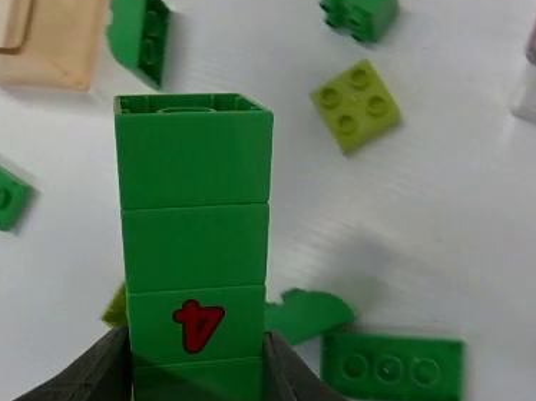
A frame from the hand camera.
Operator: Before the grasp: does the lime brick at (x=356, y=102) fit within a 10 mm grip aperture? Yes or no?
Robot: No.
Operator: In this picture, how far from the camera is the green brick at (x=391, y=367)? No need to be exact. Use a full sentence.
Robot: The scene depth at the green brick at (x=391, y=367) is 261 mm.
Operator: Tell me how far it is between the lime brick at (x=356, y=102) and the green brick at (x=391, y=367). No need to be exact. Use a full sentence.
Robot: The distance separating the lime brick at (x=356, y=102) and the green brick at (x=391, y=367) is roughly 126 mm.
